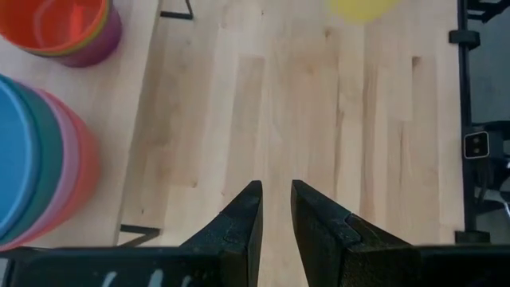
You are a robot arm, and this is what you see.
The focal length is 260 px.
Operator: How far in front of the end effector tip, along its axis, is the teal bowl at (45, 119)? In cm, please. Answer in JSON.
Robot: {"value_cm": 9.8}
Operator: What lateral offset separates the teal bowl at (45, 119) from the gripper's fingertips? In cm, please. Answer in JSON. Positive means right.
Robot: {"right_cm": -17.7}
